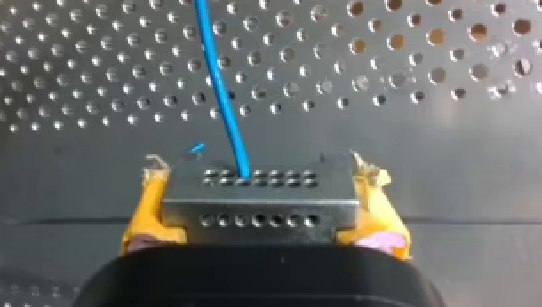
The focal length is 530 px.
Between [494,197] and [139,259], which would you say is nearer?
[139,259]

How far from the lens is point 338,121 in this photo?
0.33m

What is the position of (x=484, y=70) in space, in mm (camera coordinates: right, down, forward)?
(115, -45, 294)

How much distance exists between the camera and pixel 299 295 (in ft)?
0.26

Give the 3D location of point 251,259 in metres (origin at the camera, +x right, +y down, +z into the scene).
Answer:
(-0.003, 0.017, 0.087)

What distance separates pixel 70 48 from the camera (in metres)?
0.38

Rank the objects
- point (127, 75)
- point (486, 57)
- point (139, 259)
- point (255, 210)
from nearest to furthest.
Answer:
point (139, 259)
point (255, 210)
point (486, 57)
point (127, 75)

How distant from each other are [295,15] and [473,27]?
10.0 cm

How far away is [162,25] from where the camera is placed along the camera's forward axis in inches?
13.94

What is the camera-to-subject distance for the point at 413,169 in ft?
1.04

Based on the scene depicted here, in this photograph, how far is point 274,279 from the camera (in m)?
0.08

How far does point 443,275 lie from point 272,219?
236 millimetres

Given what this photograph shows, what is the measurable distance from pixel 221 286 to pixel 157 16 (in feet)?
0.99

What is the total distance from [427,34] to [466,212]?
104mm

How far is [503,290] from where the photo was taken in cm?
31.1

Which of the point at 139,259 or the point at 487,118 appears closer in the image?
the point at 139,259

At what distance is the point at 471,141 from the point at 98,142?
25.4cm

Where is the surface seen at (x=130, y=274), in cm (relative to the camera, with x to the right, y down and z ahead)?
(-2.2, 1.9, 8.4)

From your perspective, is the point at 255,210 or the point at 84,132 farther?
the point at 84,132

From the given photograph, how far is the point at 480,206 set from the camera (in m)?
0.31

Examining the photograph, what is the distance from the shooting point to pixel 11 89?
40.7 cm

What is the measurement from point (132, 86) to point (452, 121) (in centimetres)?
21.1

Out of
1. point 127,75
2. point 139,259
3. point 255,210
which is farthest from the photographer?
point 127,75
